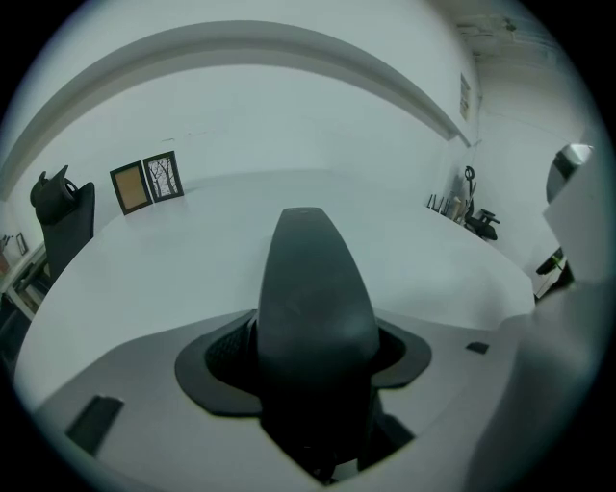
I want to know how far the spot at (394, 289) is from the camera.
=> around 14.1 cm
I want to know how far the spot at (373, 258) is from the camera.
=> around 18.0 cm
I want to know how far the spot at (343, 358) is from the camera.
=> around 6.3 cm
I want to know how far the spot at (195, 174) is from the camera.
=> around 54.8 cm
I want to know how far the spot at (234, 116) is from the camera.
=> around 48.2 cm
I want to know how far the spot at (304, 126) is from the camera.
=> around 62.5 cm
